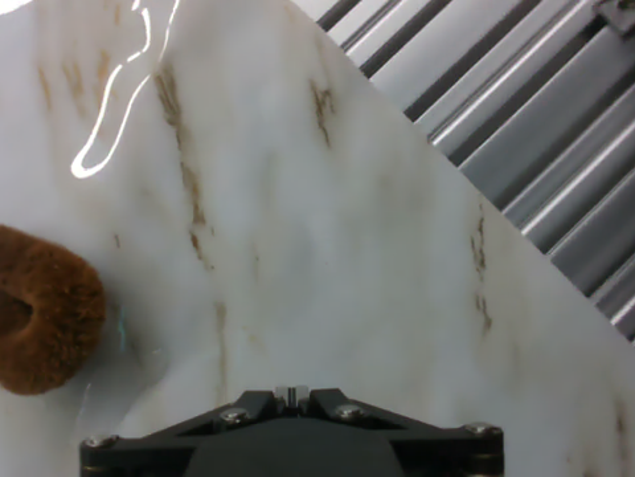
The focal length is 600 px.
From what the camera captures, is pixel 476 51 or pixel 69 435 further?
pixel 476 51

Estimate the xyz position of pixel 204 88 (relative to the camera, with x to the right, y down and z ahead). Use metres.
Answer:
(-0.070, -0.094, 0.370)

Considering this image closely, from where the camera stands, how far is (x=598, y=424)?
0.377 metres

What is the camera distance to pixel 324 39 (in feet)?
1.233

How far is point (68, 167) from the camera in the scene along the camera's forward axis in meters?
0.363

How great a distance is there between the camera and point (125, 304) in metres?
0.363

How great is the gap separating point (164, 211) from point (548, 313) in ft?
0.809

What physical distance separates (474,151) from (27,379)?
11.45 inches

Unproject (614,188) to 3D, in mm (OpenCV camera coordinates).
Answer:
(188, -31, 384)

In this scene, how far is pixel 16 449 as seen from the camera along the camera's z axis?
0.355 m

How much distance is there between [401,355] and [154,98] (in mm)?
221

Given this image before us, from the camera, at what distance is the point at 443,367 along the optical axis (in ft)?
1.223

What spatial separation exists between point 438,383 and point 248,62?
0.759 ft

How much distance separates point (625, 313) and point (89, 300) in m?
0.322

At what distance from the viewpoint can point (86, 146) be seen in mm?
365

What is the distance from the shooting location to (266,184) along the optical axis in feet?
1.215

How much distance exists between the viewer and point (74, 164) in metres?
0.364

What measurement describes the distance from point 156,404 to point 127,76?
7.95 inches

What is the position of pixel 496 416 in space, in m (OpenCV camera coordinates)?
(0.110, 0.110, 0.373)
